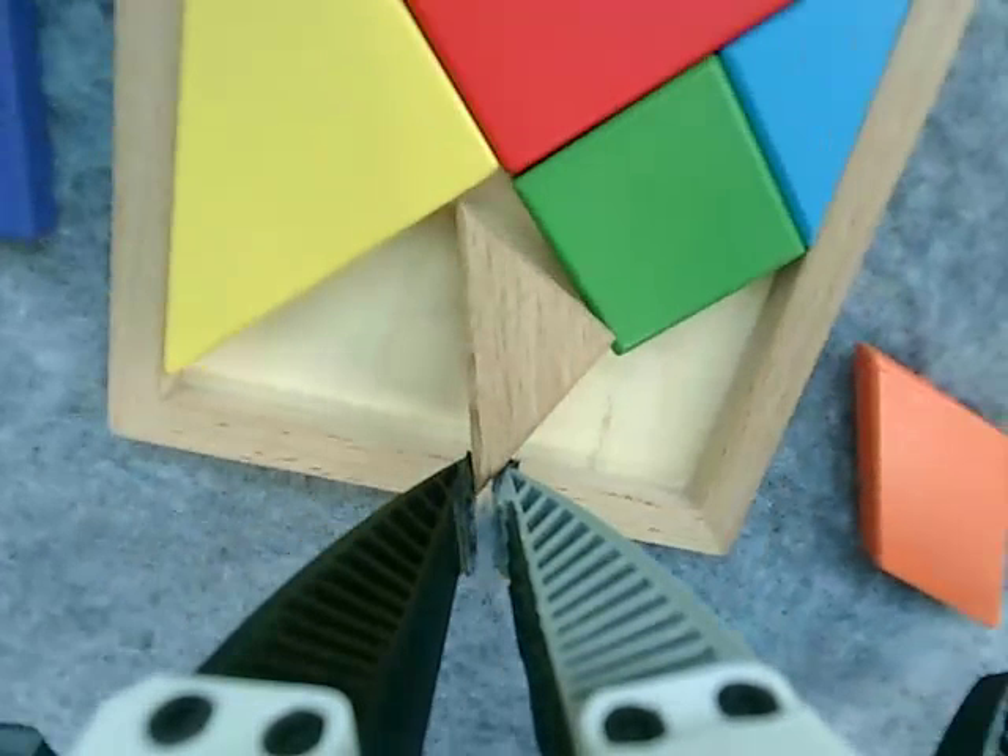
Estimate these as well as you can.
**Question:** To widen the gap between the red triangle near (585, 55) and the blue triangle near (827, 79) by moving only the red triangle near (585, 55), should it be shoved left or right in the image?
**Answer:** left

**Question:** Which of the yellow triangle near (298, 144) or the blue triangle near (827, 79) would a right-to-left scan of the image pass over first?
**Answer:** the blue triangle

